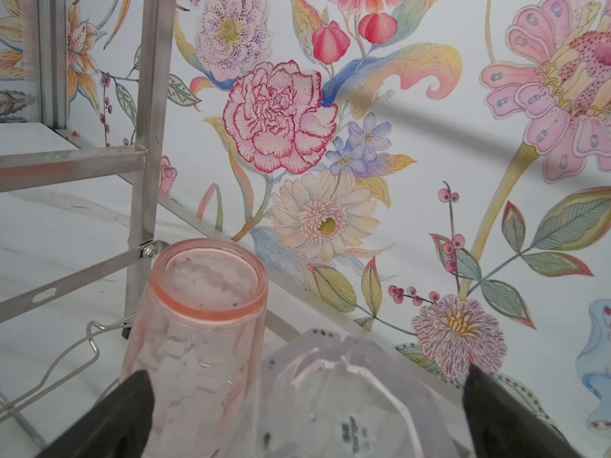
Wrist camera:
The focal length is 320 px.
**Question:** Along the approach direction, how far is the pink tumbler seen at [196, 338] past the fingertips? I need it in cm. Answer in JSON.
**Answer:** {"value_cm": 3.5}

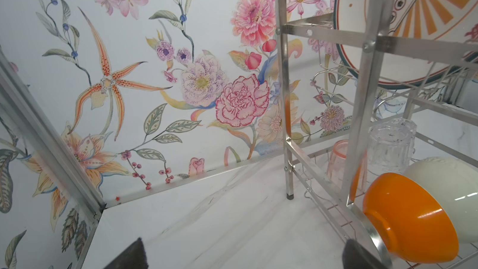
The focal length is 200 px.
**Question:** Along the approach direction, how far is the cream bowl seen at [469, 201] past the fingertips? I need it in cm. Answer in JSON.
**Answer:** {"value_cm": 12.3}

